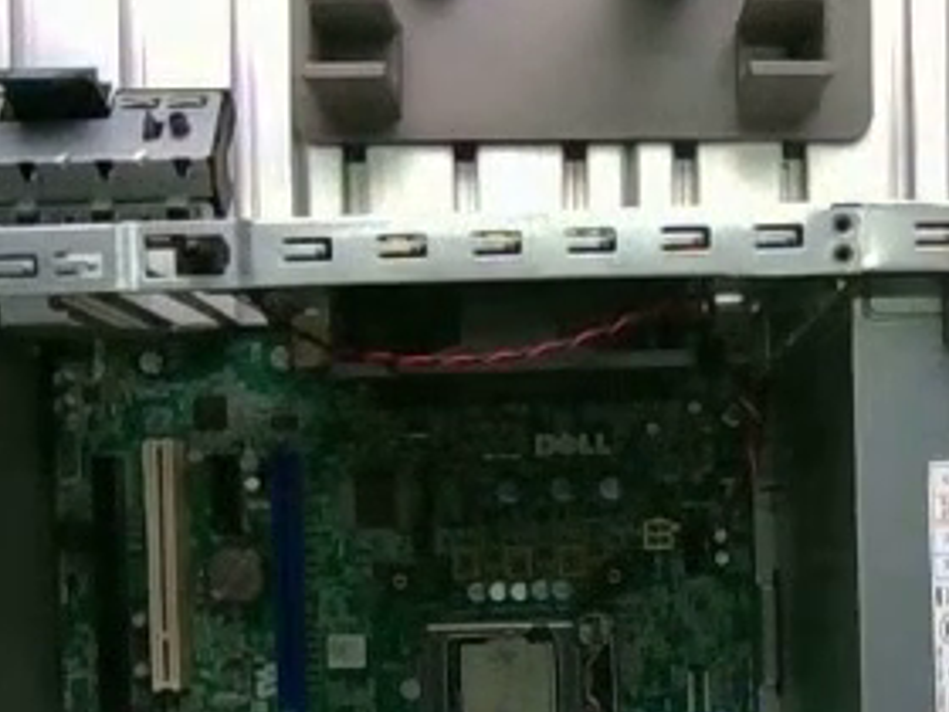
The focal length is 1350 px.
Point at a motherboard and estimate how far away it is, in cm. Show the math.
Position in the image: (377, 605)
Edge pixels: (67, 686), (761, 667)
Size in pixels = √((761 - 67)² + (686 - 667)²) = 694 px
Actual size ≈ 24.5 cm
Distance from the camera = focal length × actual size / size in pixels = 1350 × 24.5 / 694 = 47.7 cm
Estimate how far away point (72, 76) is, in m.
0.346
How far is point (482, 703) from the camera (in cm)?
47.1
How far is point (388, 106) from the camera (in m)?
0.467
